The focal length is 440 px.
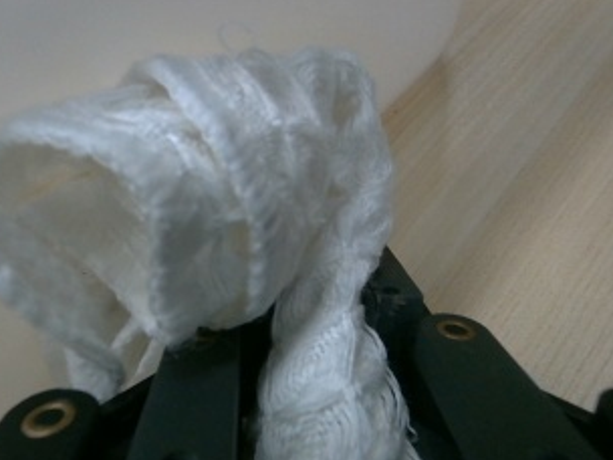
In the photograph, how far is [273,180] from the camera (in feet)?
0.213

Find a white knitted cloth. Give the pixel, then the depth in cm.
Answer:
[234,231], 6.4 cm

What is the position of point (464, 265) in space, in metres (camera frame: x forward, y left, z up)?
(0.132, -0.046, -0.010)

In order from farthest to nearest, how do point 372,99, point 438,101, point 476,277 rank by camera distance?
point 438,101 → point 476,277 → point 372,99

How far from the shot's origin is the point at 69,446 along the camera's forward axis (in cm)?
5.1

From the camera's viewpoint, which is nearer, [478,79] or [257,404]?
[257,404]

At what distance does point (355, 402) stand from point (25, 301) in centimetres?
5.5

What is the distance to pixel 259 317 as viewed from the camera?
76 millimetres

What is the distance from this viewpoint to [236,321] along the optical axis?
0.072m

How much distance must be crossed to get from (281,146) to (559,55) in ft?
0.458

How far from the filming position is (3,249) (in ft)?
0.218

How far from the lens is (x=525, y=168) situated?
14.3 cm

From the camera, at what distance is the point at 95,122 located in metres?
0.060

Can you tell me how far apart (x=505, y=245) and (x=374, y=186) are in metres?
0.071

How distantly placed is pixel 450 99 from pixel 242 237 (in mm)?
121

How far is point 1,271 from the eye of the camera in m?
0.066

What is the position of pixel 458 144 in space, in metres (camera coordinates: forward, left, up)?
(0.150, -0.050, 0.029)

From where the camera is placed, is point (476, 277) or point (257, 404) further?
point (476, 277)
